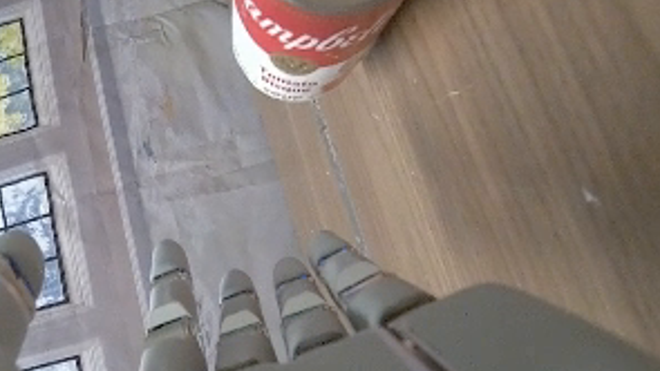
Q1. What's the distance to the point at x=285, y=119 from the camera position? Reply in plain English.
A1. The distance from the camera to the point at x=285, y=119 comes out to 52.8 cm.

Q2. Is the point at x=133, y=65 nearer than 50 cm to the camera or not?
A2. no

Q3. Work out whether the point at x=430, y=150 or the point at x=119, y=159 is the more distant one. Reply in plain English.
A3. Between the point at x=430, y=150 and the point at x=119, y=159, the greater distance from the camera belongs to the point at x=119, y=159.

Q4. What distance is the point at x=504, y=249 from the camera at? Reply in plain English.
A4. In this image, the depth of the point at x=504, y=249 is roughly 21.2 cm.

Q5. Estimate the distance from the camera to the point at x=27, y=103. Reply in plain English.
A5. The range from the camera to the point at x=27, y=103 is 61.8 cm.

Q6. please estimate depth for the point at x=253, y=157
Reply in plain English.
A6. The distance between the lens and the point at x=253, y=157 is 66.0 cm.

Q7. What's the 3D distance the point at x=504, y=249 to the point at x=27, y=103? Reply in plain English.
A7. Going straight from the point at x=504, y=249 to the point at x=27, y=103 covers 63.7 cm.

